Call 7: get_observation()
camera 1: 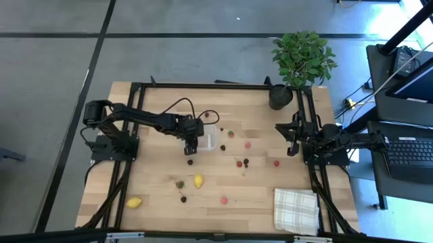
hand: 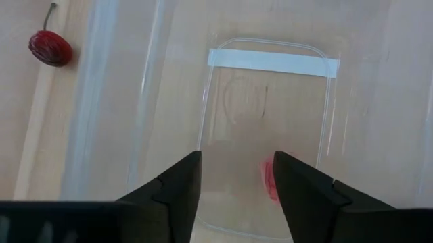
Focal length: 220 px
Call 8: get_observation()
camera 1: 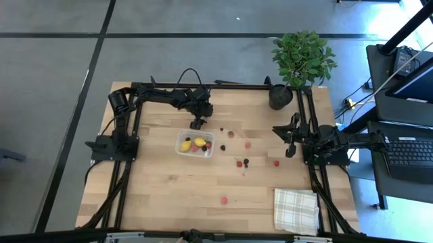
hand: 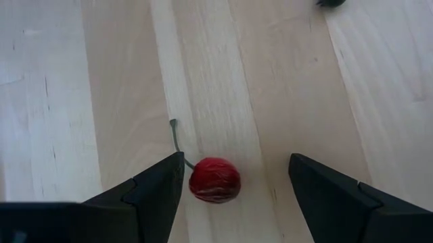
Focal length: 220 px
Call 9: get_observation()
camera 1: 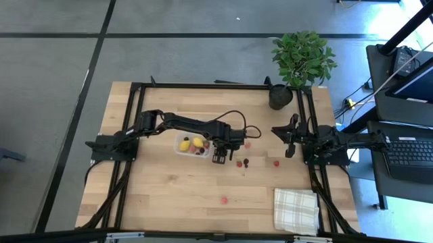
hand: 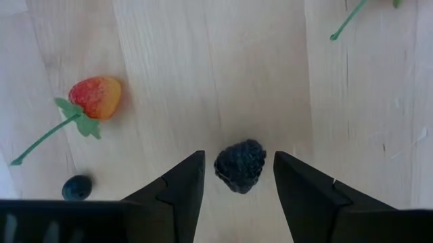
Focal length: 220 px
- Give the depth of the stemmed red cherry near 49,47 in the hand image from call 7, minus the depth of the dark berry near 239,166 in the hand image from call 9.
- 0.036 m.
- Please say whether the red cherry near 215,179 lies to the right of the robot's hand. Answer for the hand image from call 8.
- No.
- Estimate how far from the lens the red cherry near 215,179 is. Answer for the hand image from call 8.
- 0.100 m.
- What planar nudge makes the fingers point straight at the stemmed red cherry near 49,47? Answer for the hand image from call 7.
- Left: 0.121 m; up: 0.054 m.
